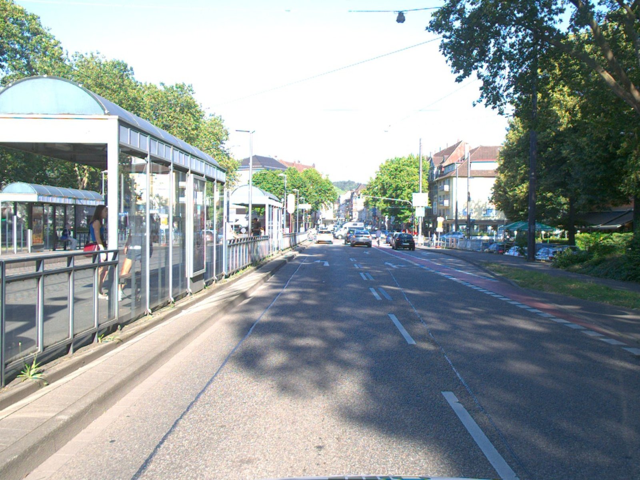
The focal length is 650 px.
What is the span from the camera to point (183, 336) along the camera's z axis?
8414 millimetres

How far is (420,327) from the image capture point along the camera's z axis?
10457 millimetres

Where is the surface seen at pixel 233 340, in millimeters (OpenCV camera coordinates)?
(-1216, 1350, 9170)

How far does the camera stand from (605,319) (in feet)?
38.7

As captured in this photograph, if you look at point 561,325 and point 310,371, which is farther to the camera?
point 561,325

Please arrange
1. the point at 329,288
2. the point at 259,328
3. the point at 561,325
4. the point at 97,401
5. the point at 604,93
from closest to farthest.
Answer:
the point at 97,401
the point at 259,328
the point at 561,325
the point at 329,288
the point at 604,93

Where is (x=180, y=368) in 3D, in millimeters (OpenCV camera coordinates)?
(-1535, 1348, 7185)

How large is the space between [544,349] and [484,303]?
563 centimetres

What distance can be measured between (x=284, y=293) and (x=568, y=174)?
36.5 m

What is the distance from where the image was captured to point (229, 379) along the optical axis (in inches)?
264

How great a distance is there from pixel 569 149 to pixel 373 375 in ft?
135

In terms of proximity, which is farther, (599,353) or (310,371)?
(599,353)

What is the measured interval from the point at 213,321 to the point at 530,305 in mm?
7094

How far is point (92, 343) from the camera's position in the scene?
23.7 feet

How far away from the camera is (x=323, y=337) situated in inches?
367

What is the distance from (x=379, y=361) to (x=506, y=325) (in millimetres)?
3789

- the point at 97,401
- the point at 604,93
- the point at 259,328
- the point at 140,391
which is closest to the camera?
the point at 97,401

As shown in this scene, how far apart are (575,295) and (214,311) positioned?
30.8 ft

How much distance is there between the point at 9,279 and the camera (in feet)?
17.3

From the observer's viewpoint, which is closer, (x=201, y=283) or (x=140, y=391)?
(x=140, y=391)

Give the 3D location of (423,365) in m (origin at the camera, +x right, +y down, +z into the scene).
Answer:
(1.20, 1.39, 7.49)

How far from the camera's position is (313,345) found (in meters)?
8.75

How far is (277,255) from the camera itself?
30673 mm
